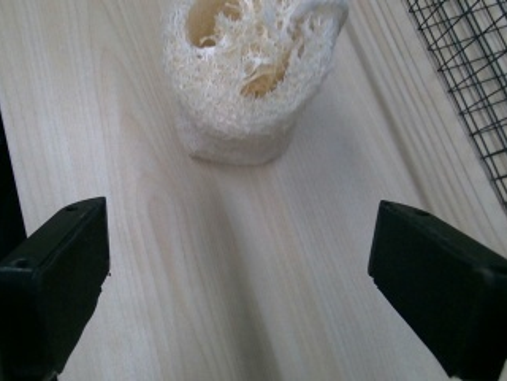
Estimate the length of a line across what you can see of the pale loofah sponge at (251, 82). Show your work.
Actual size ~ 4.8 cm
Endpoints: (171, 82), (319, 82)
Size in pixels = 319 - 171 = 148 px
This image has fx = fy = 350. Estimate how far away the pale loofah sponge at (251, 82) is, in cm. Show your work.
Distance from the camera = focal length * actual size / size in pixels = 350 * 4.8 / 148 = 11.4 cm
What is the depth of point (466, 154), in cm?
18.3
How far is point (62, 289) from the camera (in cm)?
7.1
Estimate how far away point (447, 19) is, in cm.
19.8
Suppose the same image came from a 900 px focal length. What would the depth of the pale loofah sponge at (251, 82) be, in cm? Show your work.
Distance from the camera = focal length * actual size / size in pixels = 900 * 4.8 / 148 = 29.2 cm
